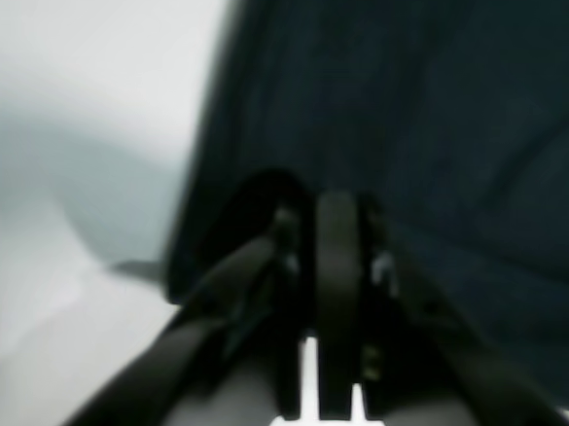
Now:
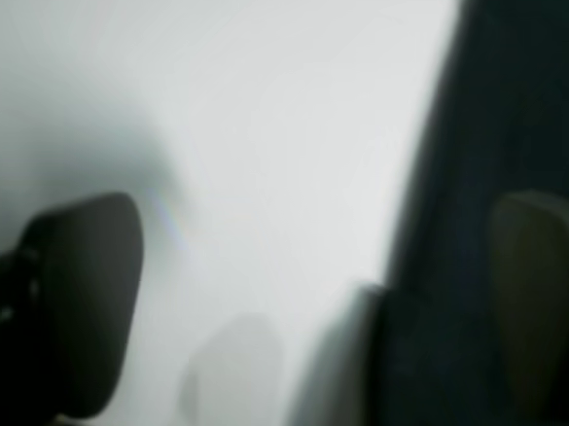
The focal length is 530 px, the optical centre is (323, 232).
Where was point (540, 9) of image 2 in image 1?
[272, 82]
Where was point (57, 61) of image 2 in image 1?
out of view
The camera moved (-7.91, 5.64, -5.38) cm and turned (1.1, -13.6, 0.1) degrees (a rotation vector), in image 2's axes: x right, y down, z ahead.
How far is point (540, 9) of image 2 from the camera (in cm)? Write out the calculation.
Match in image 1: (272, 82)
Lens distortion: small
Corrected for the turn = (272, 82) rotated by (-1.1, 13.6, -0.1) degrees = (398, 92)
Shift in x = 398 - 540 = -142 px
Pixels from centre = 398 - 323 = 75 px
Depth = (focal length * move right - pixels from centre * move ahead) / shift = (530 * (-7.91) - 75 * (-5.38)) / (-142) = (-4192.3 - (-403.5)) / (-142) = -3788.8 / (-142) = 26.7 cm
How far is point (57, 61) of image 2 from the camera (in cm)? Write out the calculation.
Match in image 1: out of view, so can't triangulate
Estimated depth ≈ 23.3 cm
